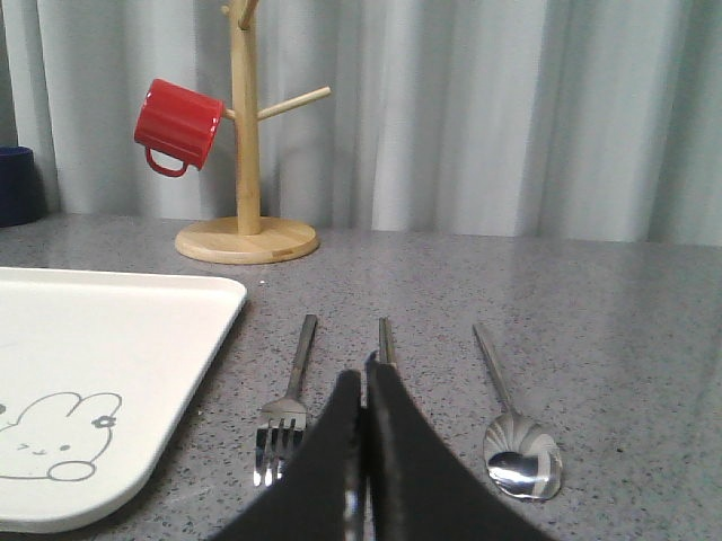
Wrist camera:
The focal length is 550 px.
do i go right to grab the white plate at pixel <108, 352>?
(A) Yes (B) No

B

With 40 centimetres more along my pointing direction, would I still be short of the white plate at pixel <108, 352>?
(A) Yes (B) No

B

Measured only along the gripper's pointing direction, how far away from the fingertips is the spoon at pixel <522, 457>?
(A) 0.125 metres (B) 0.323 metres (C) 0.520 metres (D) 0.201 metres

A

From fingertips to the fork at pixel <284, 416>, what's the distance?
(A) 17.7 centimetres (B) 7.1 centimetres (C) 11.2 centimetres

A

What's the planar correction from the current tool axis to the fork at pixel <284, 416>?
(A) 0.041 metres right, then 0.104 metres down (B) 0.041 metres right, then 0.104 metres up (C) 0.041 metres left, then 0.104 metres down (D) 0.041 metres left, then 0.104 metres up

C

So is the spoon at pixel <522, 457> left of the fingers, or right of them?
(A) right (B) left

A

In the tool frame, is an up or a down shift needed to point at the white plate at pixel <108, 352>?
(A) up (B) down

B

